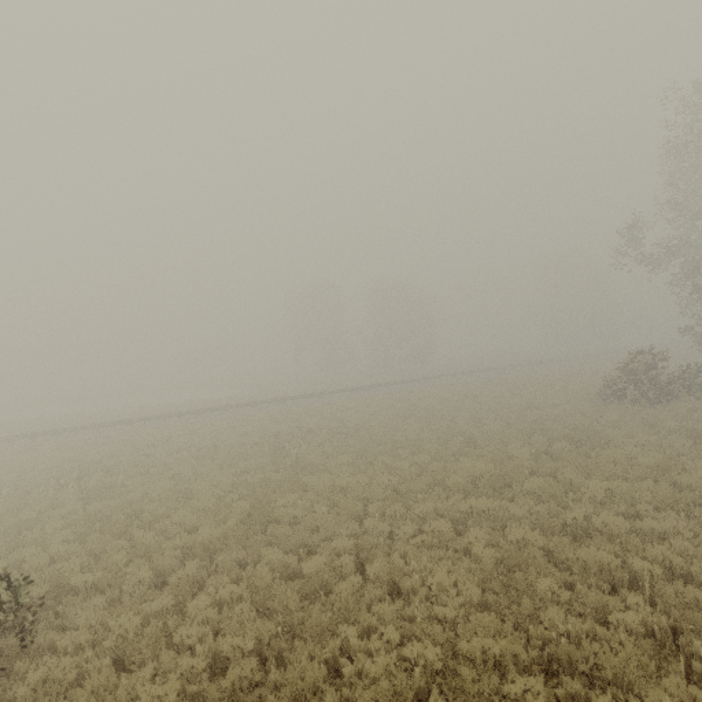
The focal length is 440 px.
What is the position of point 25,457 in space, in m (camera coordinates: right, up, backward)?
(-16.80, -5.47, -23.39)

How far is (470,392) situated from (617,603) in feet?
85.5

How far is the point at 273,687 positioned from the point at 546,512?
661cm

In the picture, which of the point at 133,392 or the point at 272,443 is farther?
the point at 133,392

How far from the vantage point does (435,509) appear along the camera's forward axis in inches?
490

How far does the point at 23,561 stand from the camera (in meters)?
11.9

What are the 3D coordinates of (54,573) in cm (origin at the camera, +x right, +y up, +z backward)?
(-613, -460, -949)

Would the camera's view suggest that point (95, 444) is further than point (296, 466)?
Yes

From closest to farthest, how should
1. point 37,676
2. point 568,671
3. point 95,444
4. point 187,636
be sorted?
point 568,671 < point 37,676 < point 187,636 < point 95,444

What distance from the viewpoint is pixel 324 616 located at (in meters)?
7.42

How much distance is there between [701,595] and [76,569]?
1189cm

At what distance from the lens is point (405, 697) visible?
606 cm

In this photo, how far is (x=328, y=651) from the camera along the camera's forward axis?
6.82 meters

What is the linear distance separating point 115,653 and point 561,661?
699 cm

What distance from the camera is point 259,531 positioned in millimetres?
11994

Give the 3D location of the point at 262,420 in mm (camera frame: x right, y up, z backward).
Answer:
(-5627, -4414, -28490)

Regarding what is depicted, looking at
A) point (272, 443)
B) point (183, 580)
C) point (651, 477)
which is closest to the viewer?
point (183, 580)

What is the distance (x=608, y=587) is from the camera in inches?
303

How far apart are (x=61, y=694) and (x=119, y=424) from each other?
2678 centimetres

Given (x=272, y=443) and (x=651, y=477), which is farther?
(x=272, y=443)

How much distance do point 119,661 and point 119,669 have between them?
0.73ft

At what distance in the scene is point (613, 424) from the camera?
61.9 ft
